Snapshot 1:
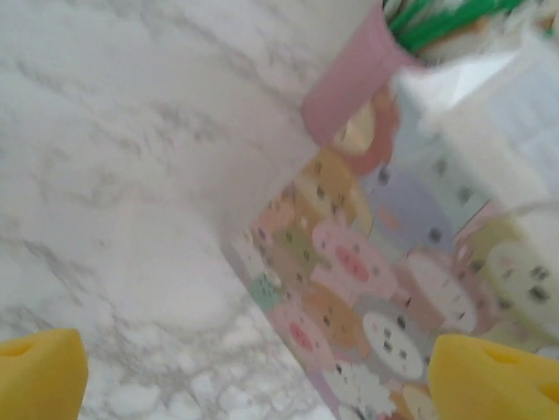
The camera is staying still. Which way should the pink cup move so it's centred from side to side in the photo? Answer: left
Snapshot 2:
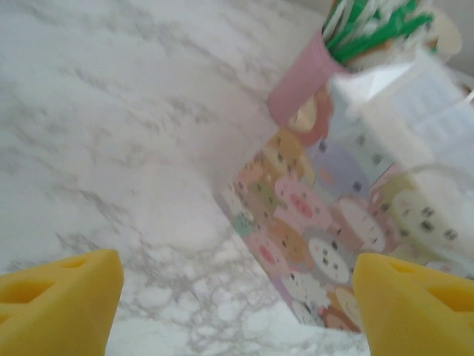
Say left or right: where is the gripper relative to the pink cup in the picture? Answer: left
